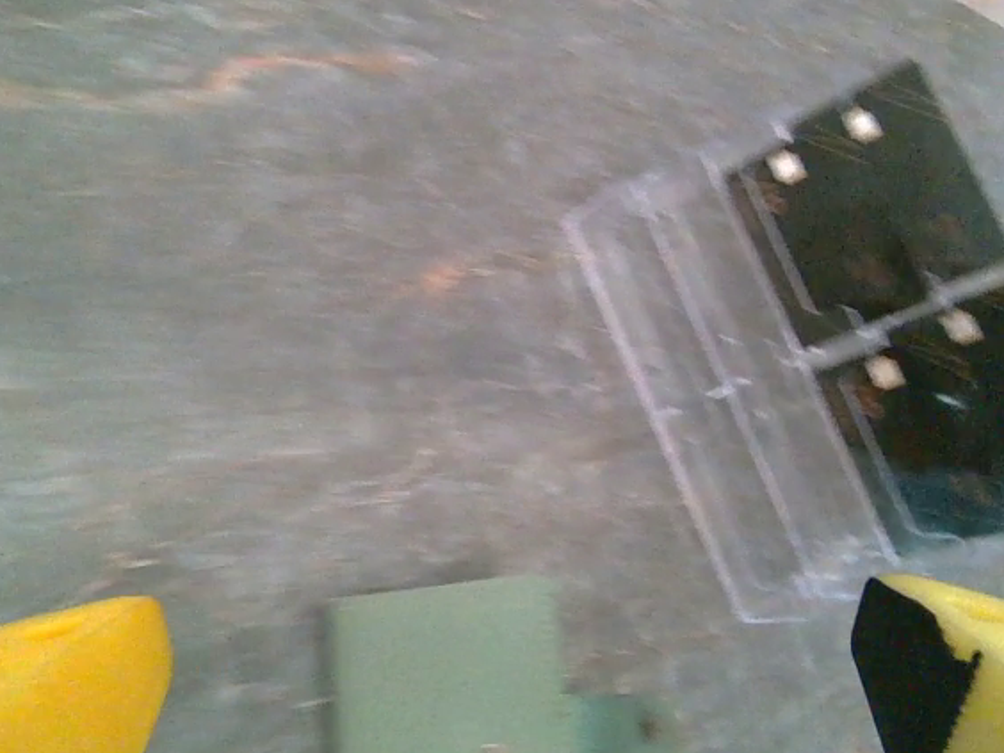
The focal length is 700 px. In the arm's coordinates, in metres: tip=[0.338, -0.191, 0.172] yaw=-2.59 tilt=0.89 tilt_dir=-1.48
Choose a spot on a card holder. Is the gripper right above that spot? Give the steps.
Card holder: at (449, 682)
Going straight down, the gripper lands at: (283, 599)
Gap right in the image ≈ 0.060 m
Gap up in the image ≈ -0.029 m
Image right, in the arm's axes = (cos(yaw), sin(yaw)) = (cos(-2.59), sin(-2.59)) = (-0.852, -0.524)
Image up, in the arm's axes = (-sin(yaw), cos(yaw)) = (0.524, -0.852)
Move = gap right × image right + gap up × image up = 0.060 × (-0.852, -0.524) + (-0.029) × (0.524, -0.852) = (-0.066, -0.007) m
Goal = tip + move = (0.338, -0.191) + (-0.066, -0.007) = (0.272, -0.198) m
Distance to move = √((-0.066)² + (-0.007)²) = 0.066 m
Lined up (within 0.02 m)? 0.066 ≥ 0.02, so no
